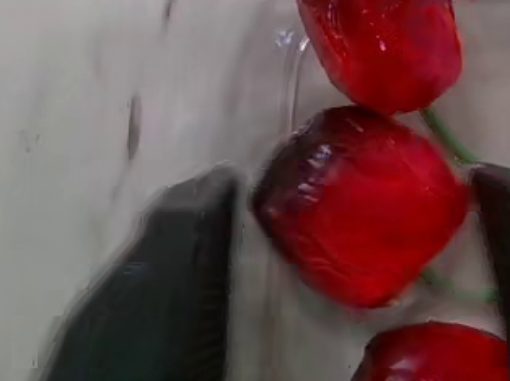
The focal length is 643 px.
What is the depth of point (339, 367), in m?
0.11
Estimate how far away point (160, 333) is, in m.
0.06
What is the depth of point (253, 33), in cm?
12.0
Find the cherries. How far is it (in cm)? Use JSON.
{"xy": [359, 202], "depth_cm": 9.1}
